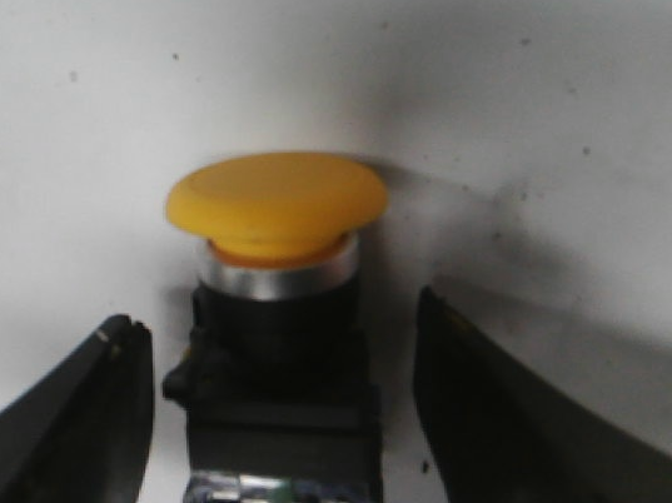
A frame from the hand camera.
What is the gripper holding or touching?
Nothing, its fingers are apart
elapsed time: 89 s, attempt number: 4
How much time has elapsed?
The elapsed time is 89 seconds.
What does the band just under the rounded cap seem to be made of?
Shiny silver metal
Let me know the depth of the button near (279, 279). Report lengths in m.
Approximately 0.100 m
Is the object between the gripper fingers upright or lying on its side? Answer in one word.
Upright
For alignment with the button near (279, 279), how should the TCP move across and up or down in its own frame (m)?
0.001 m to the left and 0.022 m up
